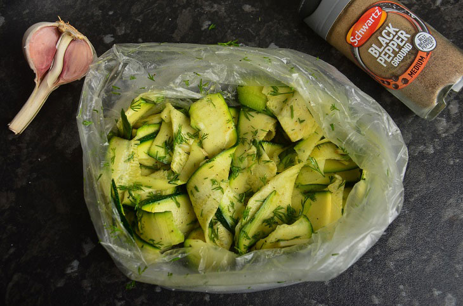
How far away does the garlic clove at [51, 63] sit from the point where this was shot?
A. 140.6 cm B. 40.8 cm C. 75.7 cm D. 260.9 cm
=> B
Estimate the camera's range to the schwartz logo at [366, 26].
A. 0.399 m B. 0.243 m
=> A
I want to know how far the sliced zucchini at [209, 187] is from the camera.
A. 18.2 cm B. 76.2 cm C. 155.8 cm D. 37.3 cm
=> D
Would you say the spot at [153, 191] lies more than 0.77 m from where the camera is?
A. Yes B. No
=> B
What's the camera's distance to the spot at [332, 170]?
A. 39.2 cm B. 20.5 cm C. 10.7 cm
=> A
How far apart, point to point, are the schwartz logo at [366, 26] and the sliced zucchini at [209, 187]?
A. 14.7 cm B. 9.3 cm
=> A
